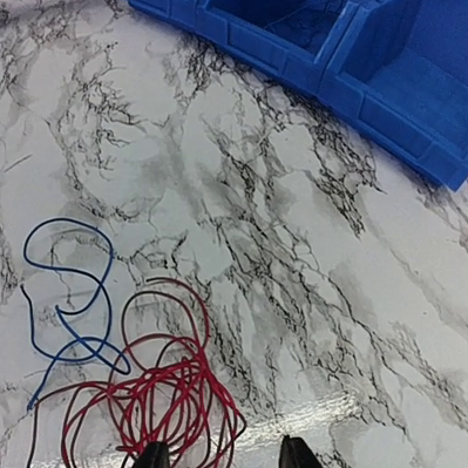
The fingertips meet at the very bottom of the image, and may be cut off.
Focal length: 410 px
Check whether the red coil lies right of the TCP. Answer: No.
What is the forward (approach-axis) distance from the jaw tips to the red coil? Answer: 4.4 in.
